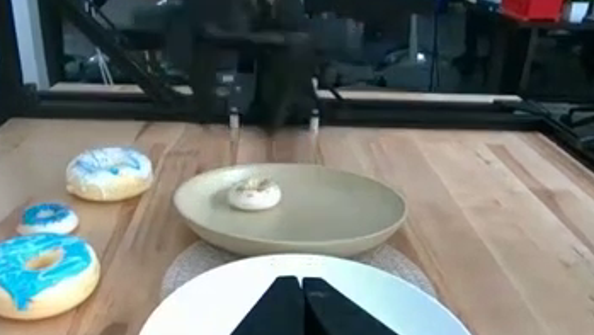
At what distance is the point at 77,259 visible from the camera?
372 millimetres

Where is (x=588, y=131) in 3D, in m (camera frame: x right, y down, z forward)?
(0.372, -0.044, 0.747)

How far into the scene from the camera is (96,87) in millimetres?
838

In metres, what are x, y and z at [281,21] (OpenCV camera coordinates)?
(-0.013, -0.115, 0.449)

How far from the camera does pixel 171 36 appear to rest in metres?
0.44

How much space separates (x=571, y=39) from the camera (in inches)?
113.95

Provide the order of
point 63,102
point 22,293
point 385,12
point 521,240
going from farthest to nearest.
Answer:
point 385,12
point 63,102
point 521,240
point 22,293

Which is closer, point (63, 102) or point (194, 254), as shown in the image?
point (194, 254)

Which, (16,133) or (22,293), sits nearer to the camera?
(22,293)

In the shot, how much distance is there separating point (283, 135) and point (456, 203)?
10.10 inches

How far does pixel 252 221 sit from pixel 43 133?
37.3 centimetres

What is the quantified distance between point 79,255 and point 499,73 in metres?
2.83

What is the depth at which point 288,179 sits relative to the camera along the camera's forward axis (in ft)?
1.79

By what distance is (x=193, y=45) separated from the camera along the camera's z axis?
17.44 inches

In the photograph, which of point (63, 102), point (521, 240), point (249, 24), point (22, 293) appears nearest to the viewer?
point (22, 293)

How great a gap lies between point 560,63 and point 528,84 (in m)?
0.20

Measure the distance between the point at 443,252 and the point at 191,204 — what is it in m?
0.22

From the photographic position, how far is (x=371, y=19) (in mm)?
1382

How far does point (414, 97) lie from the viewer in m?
0.87

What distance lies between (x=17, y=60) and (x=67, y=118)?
0.323ft

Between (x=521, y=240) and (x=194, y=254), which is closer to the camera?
(x=194, y=254)

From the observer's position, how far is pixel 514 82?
9.470ft

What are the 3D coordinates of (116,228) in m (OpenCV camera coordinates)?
(-0.159, 0.054, 0.476)
